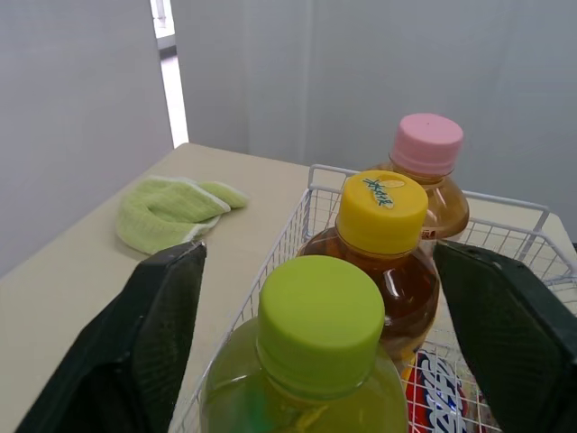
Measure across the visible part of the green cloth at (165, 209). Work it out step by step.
True size: about 17.8 cm
Opposite edges: (116, 227), (232, 187)
Size in the image = sqrt((232 - 116)^2 + (227 - 187)^2) = 123 px
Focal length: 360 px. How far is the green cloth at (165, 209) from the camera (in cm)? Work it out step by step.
Depth = focal length * true size / size in the image = 360 * 17.8 / 123 = 52.1 cm
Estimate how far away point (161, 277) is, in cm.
7.2
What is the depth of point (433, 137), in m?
0.16
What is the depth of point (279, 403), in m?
0.08
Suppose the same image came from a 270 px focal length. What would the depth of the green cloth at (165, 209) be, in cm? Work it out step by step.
Depth = focal length * true size / size in the image = 270 * 17.8 / 123 = 39.1 cm
